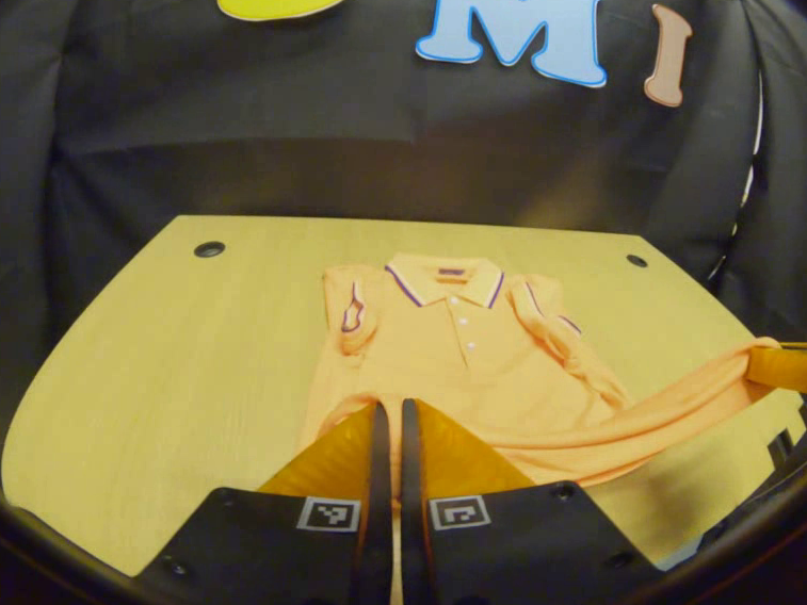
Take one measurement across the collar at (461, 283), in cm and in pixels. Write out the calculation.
True size ≈ 16.5 cm
Opposite edges: (395, 279), (502, 286)
Size in pixels = √((502 − 395)² + (286 − 279)²) = 107 px
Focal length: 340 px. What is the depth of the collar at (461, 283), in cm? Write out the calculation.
Depth = focal length × true size ÷ size in pixels = 340 × 16.5 ÷ 107 = 52.4 cm
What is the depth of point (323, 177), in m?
0.661
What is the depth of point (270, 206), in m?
0.695
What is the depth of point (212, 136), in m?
0.608
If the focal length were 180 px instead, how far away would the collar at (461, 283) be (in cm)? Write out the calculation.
Depth = focal length × true size ÷ size in pixels = 180 × 16.5 ÷ 107 = 27.8 cm
